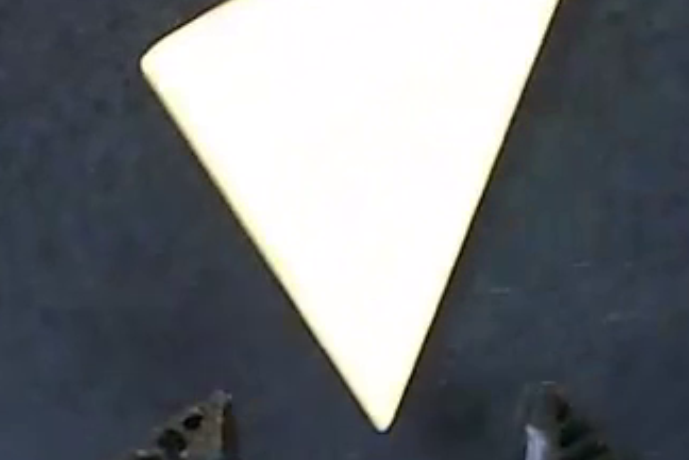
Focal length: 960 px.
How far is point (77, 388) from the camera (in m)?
0.168
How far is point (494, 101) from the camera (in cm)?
13.6
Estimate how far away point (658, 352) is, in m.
0.157
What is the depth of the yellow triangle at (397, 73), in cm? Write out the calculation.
True span ≈ 4.3 cm
Opposite edges: (222, 4), (511, 118)
Span in the image = √((511 - 222)² + (118 - 4)²) = 311 px
Depth = focal length × true span / span in the image = 960 × 4.3 / 311 = 13.3 cm
